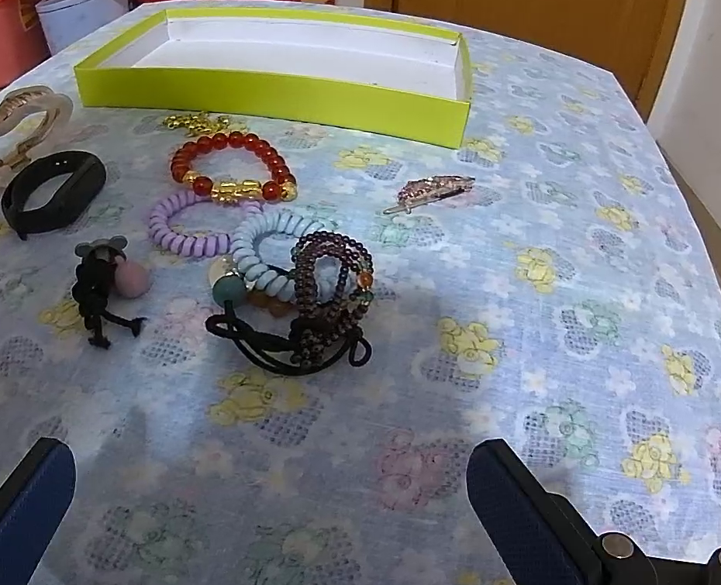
### Can you tell me whether the lime-green tray located at (270, 97) or the pink ball located at (132, 278) is closer to the camera?
the pink ball

### Can you tell me whether point (460, 52) or point (204, 78) is closer to the camera?
point (204, 78)

### Can you tell me whether point (603, 10) or point (289, 166) is closer to the camera?
point (289, 166)

### Can you tell me whether the pink clip located at (429, 194) or point (547, 545) is closer to the camera?
point (547, 545)

### Measure the lime-green tray located at (270, 97) to the pink clip located at (429, 194), straight line.
approx 11.7 cm

